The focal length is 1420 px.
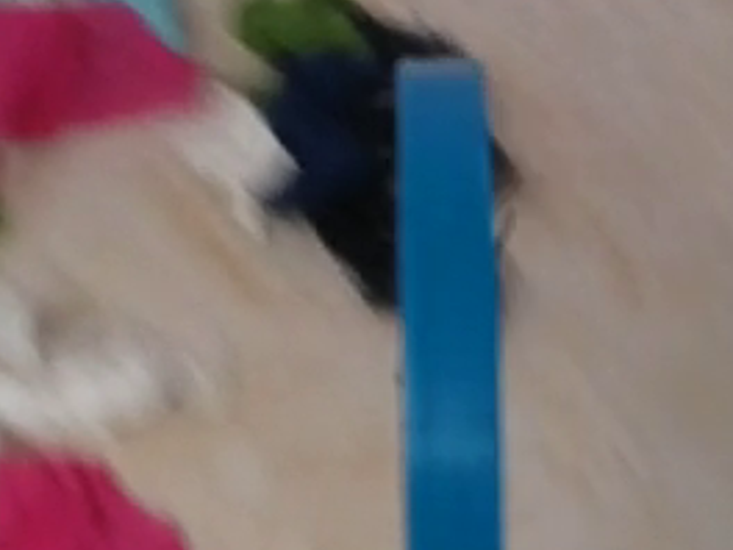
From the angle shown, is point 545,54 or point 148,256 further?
point 545,54

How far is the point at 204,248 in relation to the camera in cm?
42.2

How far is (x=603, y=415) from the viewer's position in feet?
1.340

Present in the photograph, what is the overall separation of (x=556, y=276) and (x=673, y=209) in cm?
5.2

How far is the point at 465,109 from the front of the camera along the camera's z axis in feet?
0.435

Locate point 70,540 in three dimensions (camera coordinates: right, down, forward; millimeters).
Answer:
(-75, 68, 358)

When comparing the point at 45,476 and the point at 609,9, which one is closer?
the point at 45,476

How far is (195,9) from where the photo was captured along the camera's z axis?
478 mm

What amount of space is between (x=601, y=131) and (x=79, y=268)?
181 millimetres

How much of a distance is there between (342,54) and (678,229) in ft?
0.401

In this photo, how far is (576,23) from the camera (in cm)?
50.2

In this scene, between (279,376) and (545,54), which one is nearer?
(279,376)

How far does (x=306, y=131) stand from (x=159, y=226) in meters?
0.053

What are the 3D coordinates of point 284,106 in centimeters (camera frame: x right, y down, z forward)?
(-2.5, -5.1, 42.6)

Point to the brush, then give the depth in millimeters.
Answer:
(451,429), 110 millimeters

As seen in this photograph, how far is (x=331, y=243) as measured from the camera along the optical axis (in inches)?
16.77

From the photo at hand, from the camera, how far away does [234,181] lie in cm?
43.7

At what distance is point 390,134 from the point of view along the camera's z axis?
1.381 feet
